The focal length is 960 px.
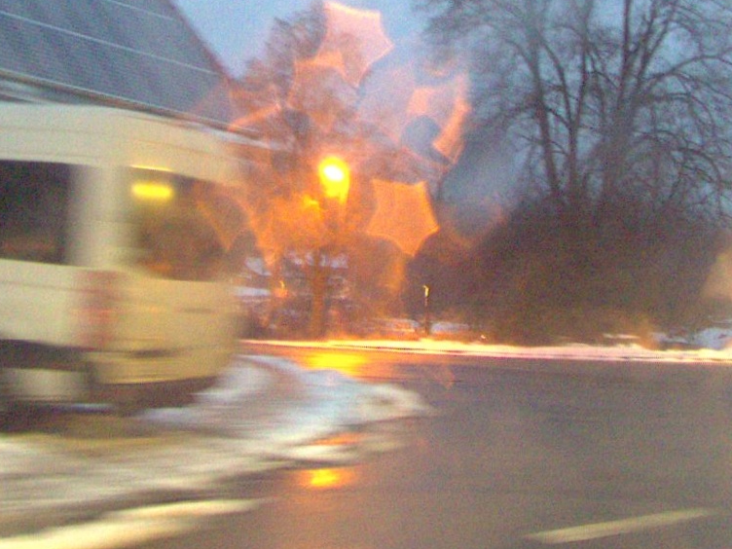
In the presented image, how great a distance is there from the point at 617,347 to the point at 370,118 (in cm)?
1820

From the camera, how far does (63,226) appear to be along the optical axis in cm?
718

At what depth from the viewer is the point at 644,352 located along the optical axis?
25.0 metres

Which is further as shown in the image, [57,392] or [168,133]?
[168,133]

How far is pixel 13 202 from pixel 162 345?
1607mm

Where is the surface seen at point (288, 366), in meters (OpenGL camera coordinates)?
(-1.26, -1.43, -15.41)

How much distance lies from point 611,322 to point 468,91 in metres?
13.1

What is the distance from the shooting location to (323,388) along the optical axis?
12274mm

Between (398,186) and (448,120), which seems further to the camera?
(448,120)

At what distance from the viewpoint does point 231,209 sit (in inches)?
336

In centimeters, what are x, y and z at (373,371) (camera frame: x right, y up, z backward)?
(7, -111, -1149)

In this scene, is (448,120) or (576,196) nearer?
(576,196)

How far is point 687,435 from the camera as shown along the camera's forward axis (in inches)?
367

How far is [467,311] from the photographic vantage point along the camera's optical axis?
3274 cm

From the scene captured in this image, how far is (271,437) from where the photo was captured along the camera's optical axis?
8.51m

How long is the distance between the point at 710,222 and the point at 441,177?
27.2 metres

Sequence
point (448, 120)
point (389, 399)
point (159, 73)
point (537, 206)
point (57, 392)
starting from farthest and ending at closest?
point (448, 120)
point (537, 206)
point (159, 73)
point (389, 399)
point (57, 392)

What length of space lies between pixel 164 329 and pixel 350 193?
2913 centimetres

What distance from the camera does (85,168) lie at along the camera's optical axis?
7.11 metres

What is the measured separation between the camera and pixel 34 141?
290 inches

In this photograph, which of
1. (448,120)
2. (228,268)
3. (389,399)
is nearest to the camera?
(228,268)

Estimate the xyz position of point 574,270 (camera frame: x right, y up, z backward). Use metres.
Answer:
(6.29, 0.13, -29.72)

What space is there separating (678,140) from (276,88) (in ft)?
53.8
